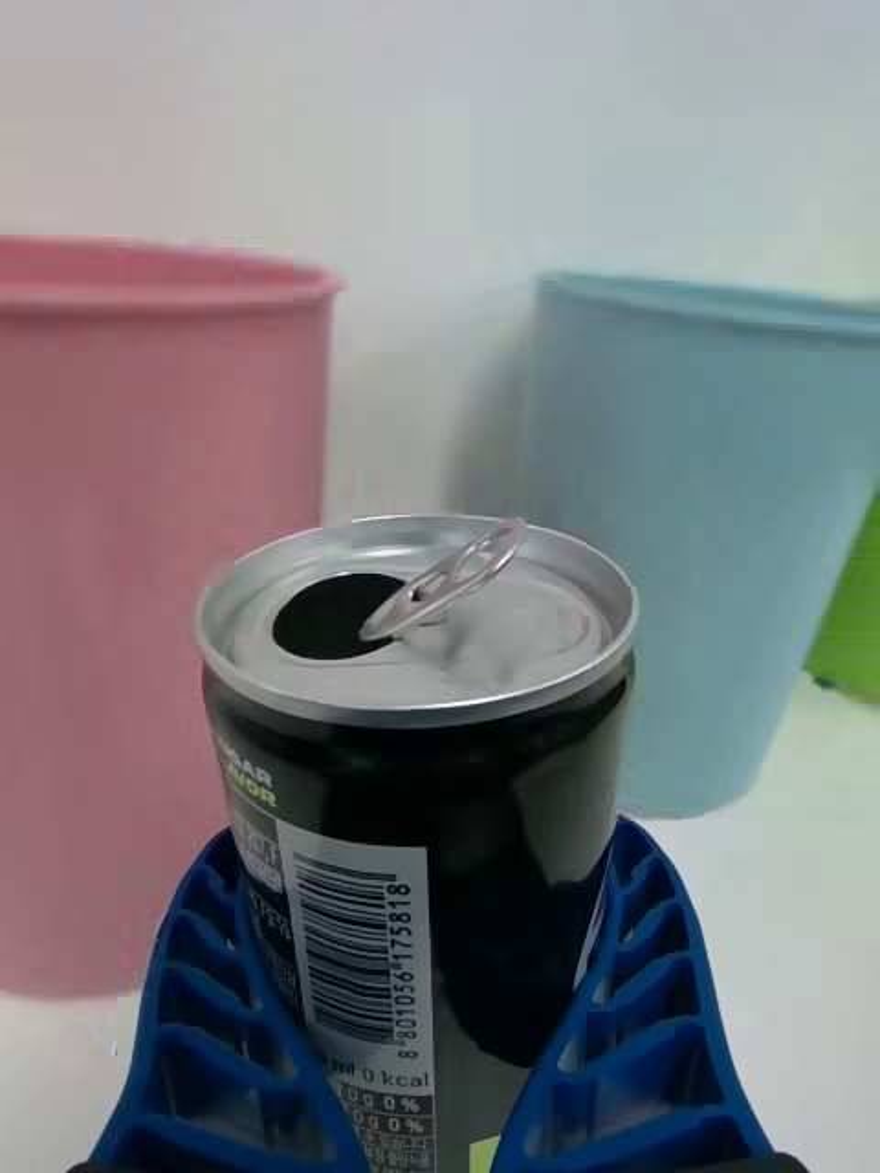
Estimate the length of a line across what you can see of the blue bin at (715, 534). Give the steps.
Real size ≈ 26.2 cm
Edge pixels: (676, 814), (711, 289)
Apparent size = √((711 − 676)² + (814 − 289)²) = 526 px
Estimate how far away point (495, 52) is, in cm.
31.2
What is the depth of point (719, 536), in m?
0.268
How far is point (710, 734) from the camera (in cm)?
31.5
